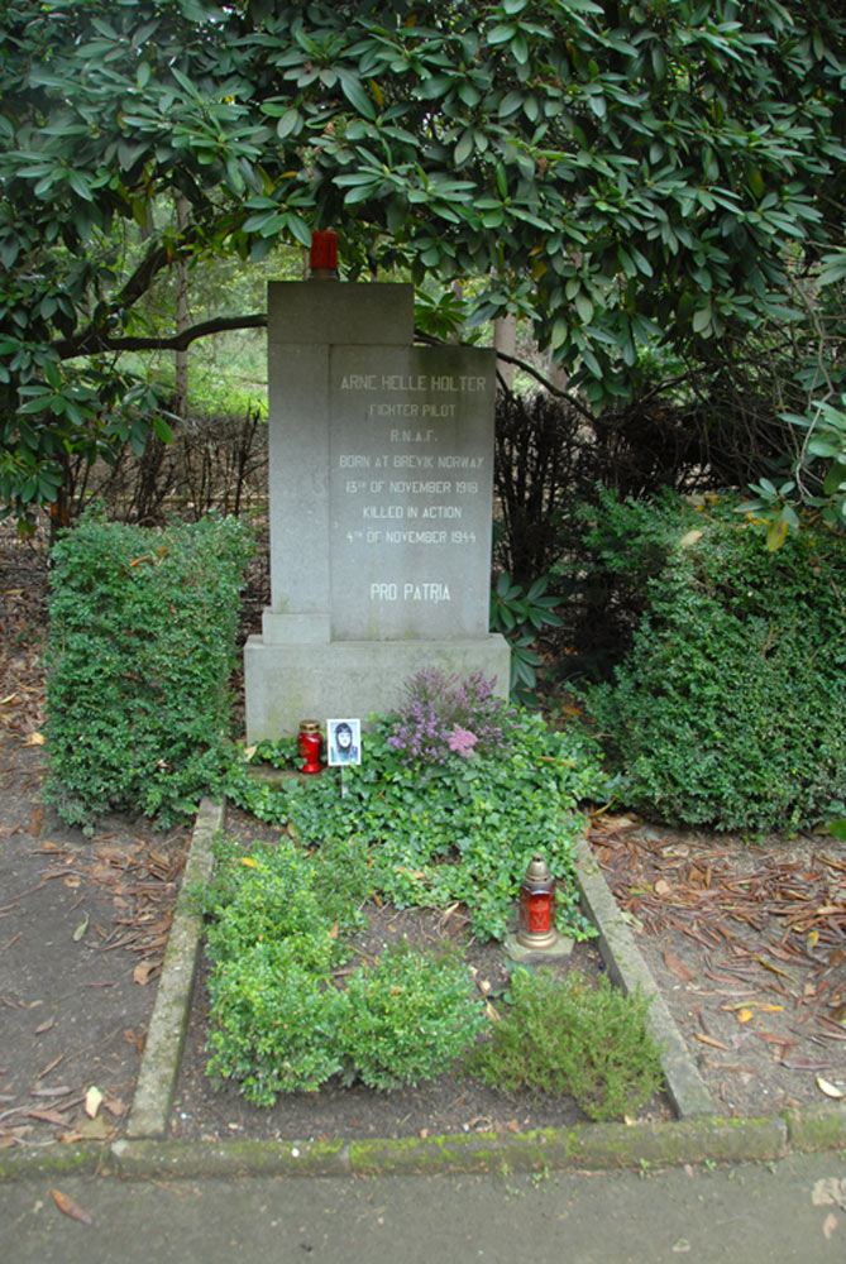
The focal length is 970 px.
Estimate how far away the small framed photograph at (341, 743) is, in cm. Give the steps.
Endpoints: (343, 719), (343, 767)
Actual size ≈ 22.1 cm
Apparent size = 767 − 719 = 48 px
Depth = focal length × actual size ÷ apparent size = 970 × 22.1 ÷ 48 = 446.6 cm
